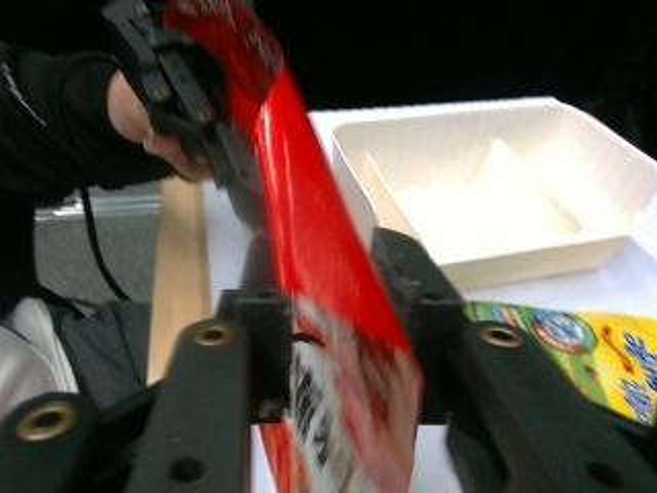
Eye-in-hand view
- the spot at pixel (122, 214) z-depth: 1365 mm.
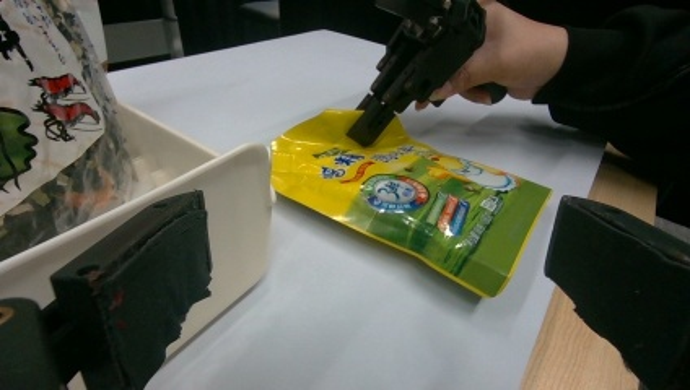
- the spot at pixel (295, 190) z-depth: 240 mm.
